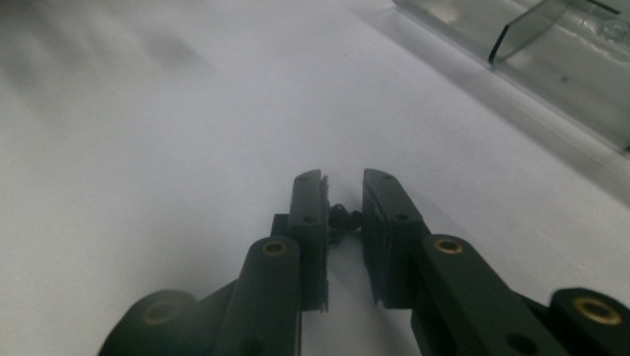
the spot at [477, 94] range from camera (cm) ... 13.9
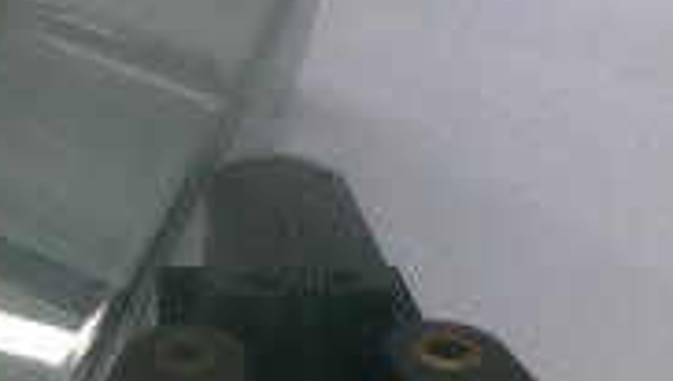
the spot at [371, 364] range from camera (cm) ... 7.5
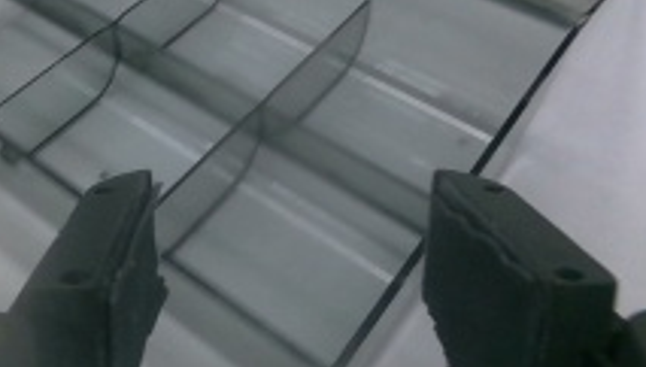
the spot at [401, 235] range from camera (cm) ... 19.0
